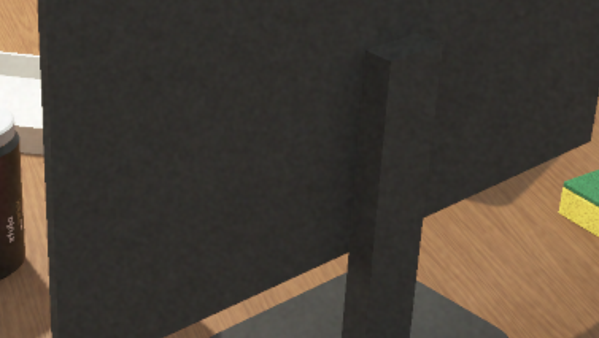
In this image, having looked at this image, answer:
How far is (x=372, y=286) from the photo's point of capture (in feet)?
3.327

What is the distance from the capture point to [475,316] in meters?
1.129

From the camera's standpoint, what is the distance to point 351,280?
1.025 metres

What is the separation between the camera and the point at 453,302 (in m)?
1.147

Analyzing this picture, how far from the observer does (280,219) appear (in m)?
0.948

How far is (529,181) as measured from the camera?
1372 millimetres

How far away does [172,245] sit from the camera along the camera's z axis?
88.0cm

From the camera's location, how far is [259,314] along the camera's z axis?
1.114 meters
